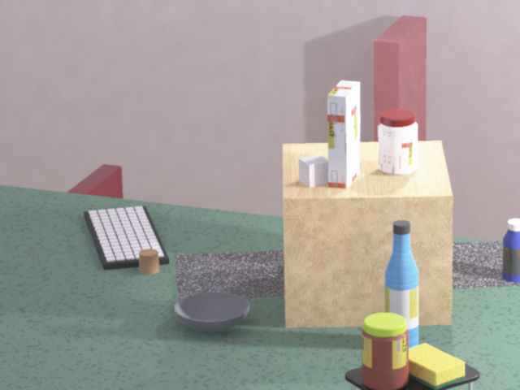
1. Can you tell how far the bottle at [403, 281] is from the camera in metres?
3.99 metres
2. Give me the direct distance from the cube at [313, 171] to the sponge at [434, 366]. Answer in metres.
0.54 metres
3. How far into the scene is the sponge at [434, 366], counting from the camera in metres?
3.70 metres
4. What is the direct line distance between the bottle at [403, 281] and the keyboard at [123, 236] in metres?
0.76 metres
5. What distance is the keyboard at [123, 236] from the camera at in metres?
4.54 metres
6. need distance the surface at [364, 322] to the surface at [139, 32]
Answer in metres.
3.48 metres
7. What margin of depth does the surface at [128, 162] have over the cube at [313, 171] in metres?
3.12 metres
